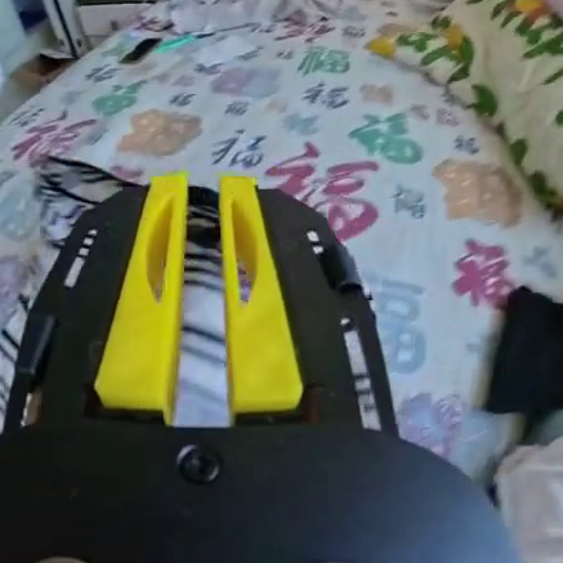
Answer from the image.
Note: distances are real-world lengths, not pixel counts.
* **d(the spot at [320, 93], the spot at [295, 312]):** 922 mm
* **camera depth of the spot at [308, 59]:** 965 mm
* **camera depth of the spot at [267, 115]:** 793 mm
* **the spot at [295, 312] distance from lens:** 81 mm
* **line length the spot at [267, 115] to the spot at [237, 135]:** 108 mm
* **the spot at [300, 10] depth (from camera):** 1074 mm
